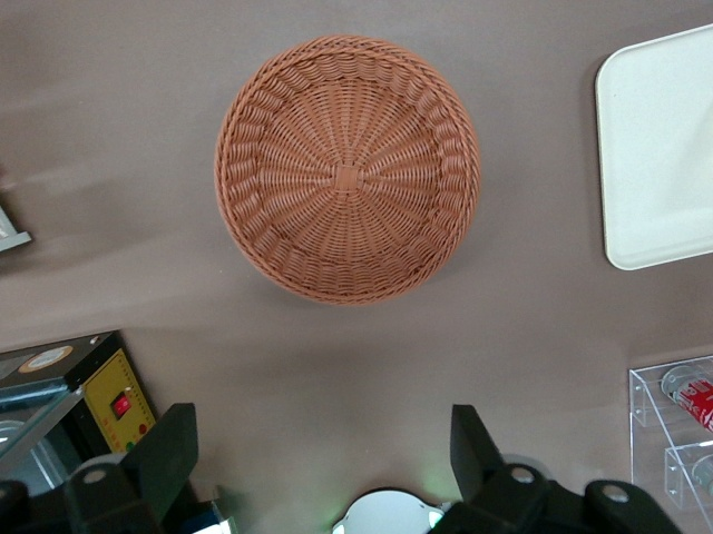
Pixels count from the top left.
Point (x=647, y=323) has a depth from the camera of 59.1 cm.
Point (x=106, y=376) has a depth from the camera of 56.3 cm.
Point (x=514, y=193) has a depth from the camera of 53.2 cm.
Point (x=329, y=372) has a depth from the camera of 62.6 cm.
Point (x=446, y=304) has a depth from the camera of 58.6 cm.
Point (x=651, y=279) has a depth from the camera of 56.9 cm.
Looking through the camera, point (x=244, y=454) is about 68.1 cm away.
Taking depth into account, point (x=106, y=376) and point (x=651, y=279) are 73.0 cm apart.
